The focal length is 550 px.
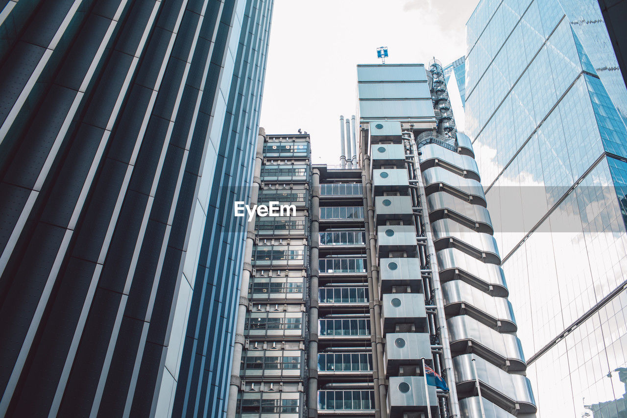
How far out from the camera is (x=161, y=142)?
2155cm

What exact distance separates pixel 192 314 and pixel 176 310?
45.4 ft

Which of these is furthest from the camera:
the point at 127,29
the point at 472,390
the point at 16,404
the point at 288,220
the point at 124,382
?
the point at 288,220

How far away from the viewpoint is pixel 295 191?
2854 inches

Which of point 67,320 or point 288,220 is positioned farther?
point 288,220

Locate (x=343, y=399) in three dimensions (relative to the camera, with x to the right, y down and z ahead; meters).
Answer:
(3.17, 20.01, 57.41)

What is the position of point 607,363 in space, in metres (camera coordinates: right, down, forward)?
(35.21, 18.56, 65.38)

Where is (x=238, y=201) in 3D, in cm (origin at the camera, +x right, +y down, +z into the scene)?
(-648, -63, 4697)

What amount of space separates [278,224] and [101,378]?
5388 cm

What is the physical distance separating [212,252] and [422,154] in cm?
4373

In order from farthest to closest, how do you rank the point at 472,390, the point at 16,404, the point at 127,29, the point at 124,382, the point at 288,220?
the point at 288,220 > the point at 472,390 > the point at 127,29 > the point at 124,382 > the point at 16,404

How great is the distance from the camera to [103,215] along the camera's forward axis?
56.7 feet

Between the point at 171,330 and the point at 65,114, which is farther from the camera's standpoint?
the point at 171,330

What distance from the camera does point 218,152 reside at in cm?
4141

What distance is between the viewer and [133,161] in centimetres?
1903

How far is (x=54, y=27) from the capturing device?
1507 cm

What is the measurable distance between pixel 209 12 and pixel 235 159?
18.5 metres

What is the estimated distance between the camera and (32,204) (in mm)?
13648

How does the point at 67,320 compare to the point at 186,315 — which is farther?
the point at 186,315

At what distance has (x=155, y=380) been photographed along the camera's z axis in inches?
719

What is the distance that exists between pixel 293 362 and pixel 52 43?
158 ft

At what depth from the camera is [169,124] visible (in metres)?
22.2

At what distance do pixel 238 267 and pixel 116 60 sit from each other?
3042cm
